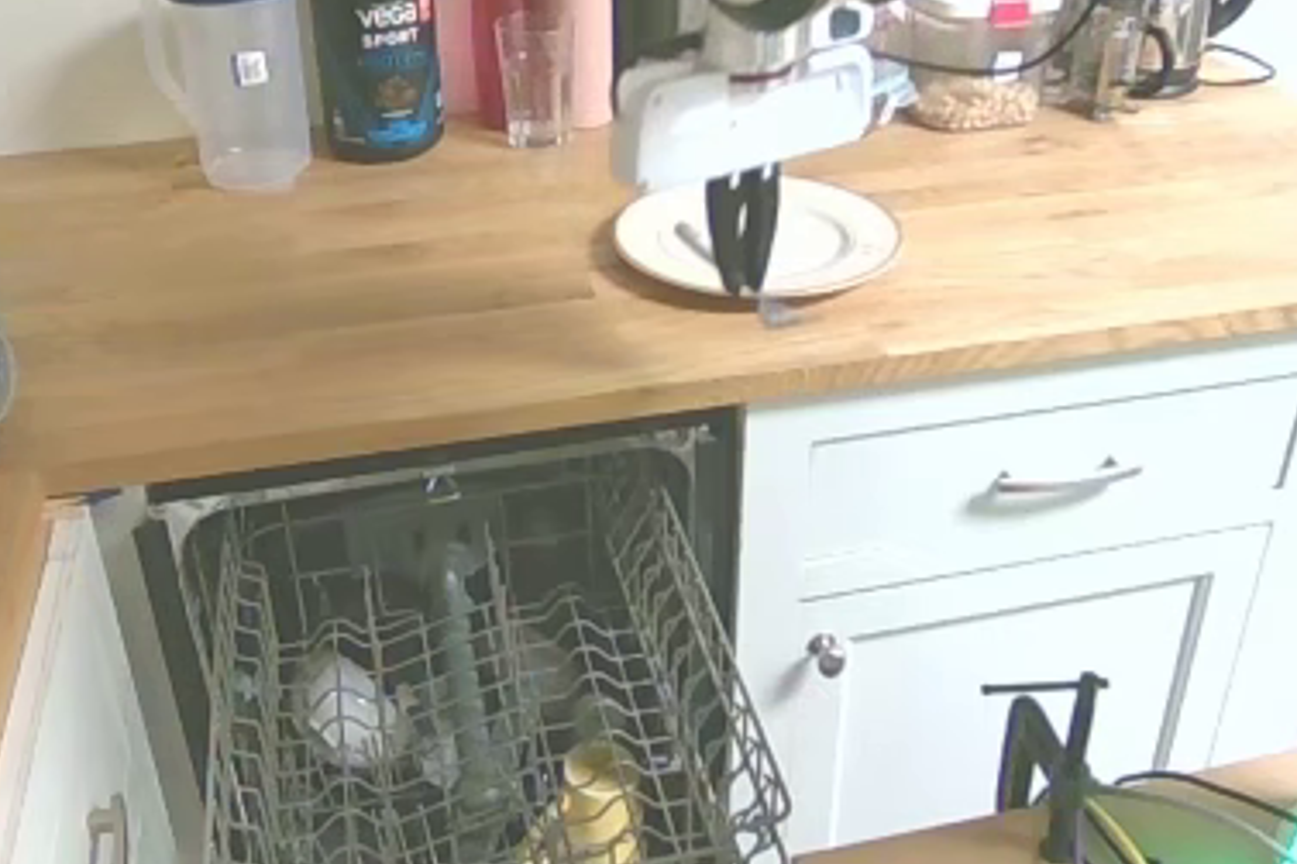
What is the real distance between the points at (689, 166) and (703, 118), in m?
0.033
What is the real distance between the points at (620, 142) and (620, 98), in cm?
3.1
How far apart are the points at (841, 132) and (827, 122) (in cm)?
1.6
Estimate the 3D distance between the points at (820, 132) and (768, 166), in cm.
4.4
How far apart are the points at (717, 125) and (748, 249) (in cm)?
10.5
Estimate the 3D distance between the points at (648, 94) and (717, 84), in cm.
5.2
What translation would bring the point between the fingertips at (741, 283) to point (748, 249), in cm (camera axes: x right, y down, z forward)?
0.2, -2.4, -2.4
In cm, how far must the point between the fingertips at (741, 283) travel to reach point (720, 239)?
4.1
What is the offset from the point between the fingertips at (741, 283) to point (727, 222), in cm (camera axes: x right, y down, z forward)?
-1.5, -4.2, -3.9
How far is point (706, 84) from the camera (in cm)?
89.1
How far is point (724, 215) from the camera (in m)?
0.954
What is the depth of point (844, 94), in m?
0.952
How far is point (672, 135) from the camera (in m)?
0.892
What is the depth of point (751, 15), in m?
0.752
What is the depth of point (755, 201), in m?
0.957
